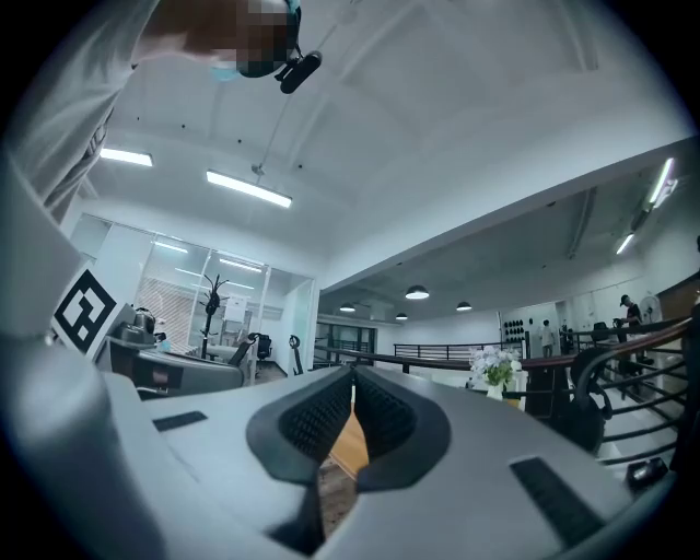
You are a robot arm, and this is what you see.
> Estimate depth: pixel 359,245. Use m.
2.64 meters
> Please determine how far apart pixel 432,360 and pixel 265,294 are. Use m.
2.74 meters
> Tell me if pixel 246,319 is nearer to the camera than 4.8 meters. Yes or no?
yes
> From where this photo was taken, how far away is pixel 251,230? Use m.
2.78 meters
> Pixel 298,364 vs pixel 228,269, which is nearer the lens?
pixel 298,364
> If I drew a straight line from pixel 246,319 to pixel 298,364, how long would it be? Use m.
1.23 meters
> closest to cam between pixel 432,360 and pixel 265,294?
pixel 432,360
